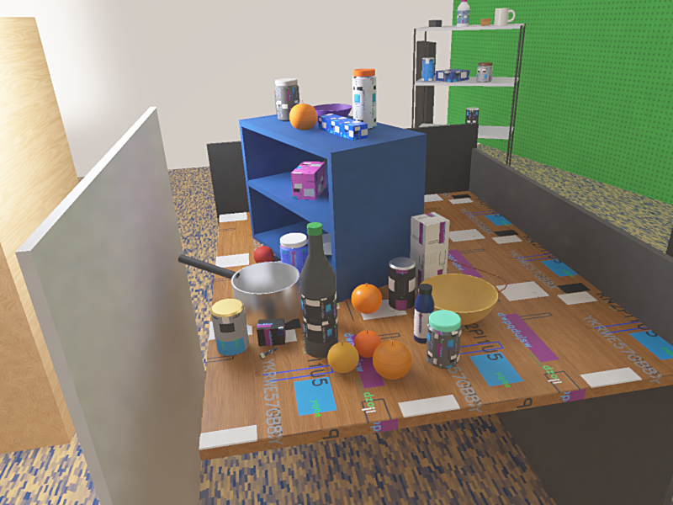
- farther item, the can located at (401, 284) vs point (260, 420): can located at (401, 284)
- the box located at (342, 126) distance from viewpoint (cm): 130
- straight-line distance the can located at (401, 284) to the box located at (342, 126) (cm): 42
